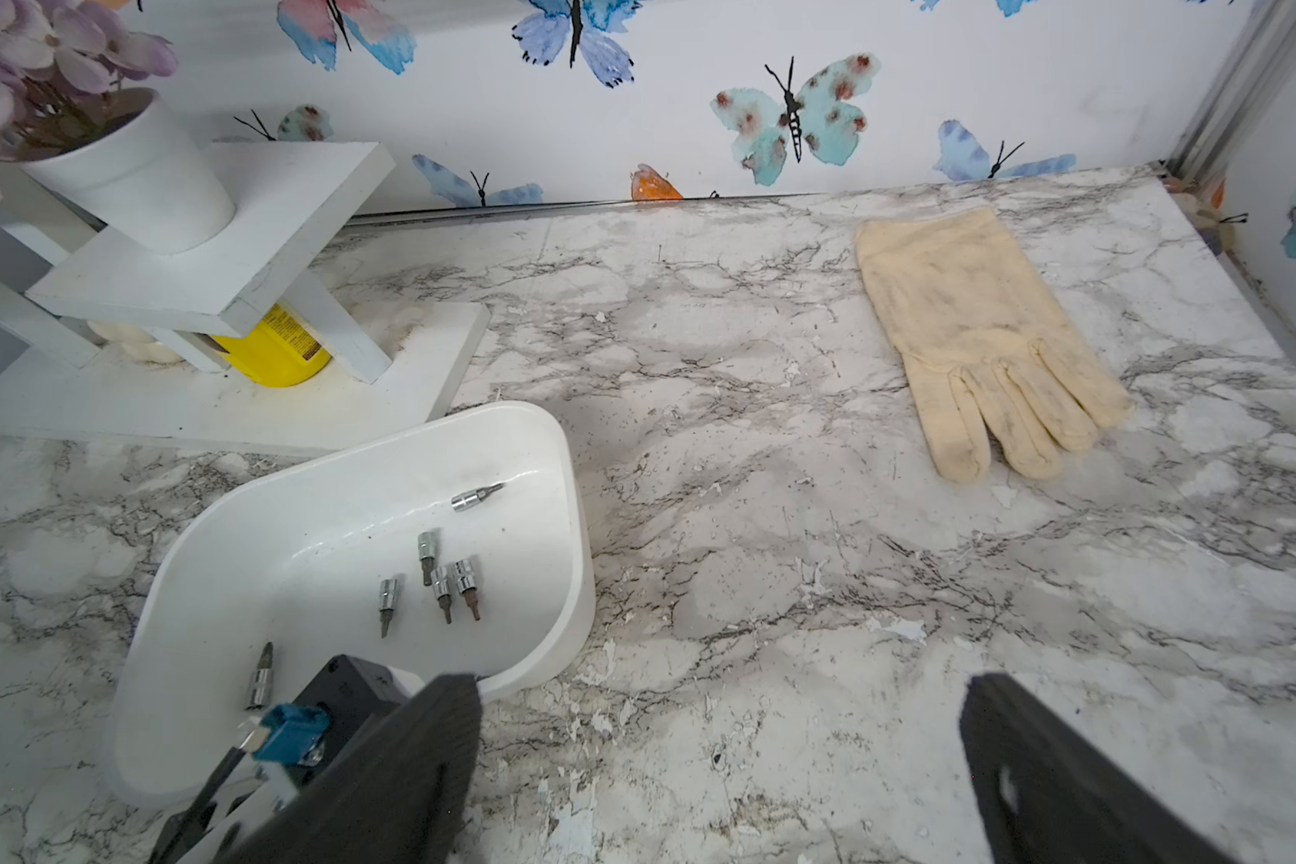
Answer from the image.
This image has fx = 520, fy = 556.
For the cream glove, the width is thirteen centimetres.
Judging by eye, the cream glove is thirty-seven centimetres from the camera.
